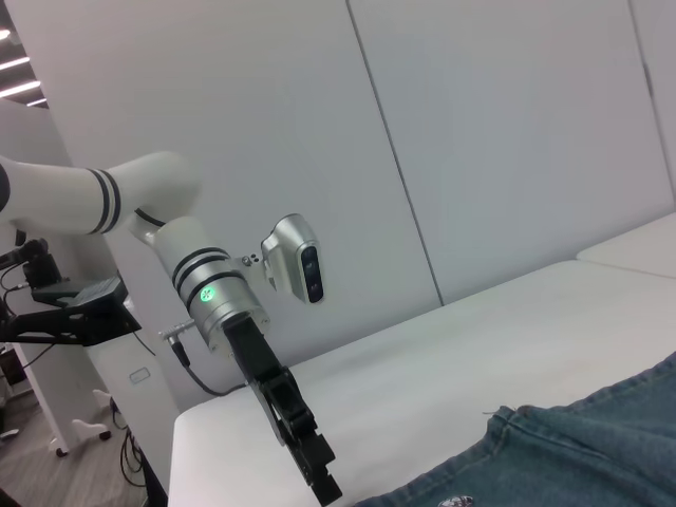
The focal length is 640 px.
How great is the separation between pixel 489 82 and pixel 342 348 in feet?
1.389

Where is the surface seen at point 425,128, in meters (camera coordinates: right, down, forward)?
(0.111, -0.176, 0.889)

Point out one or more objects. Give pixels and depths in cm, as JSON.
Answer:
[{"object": "denim", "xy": [592, 445], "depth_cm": 43.0}]

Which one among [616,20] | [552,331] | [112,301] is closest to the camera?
[552,331]

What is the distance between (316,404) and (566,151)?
0.526 m

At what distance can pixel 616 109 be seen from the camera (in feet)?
3.099

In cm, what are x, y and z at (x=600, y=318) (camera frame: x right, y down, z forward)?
(27.2, 6.7, 68.7)

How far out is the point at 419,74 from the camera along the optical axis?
87.7 centimetres

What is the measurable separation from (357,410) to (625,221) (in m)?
0.559

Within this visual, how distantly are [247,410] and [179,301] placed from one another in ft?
0.584

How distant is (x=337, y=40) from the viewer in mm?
844

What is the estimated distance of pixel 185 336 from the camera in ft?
2.802

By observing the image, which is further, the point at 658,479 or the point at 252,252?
the point at 252,252

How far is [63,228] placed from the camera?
500mm

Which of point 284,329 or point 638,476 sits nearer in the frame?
point 638,476

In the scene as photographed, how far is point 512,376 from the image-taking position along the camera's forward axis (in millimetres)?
617

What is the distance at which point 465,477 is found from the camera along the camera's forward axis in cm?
46.7

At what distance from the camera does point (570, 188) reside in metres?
0.948
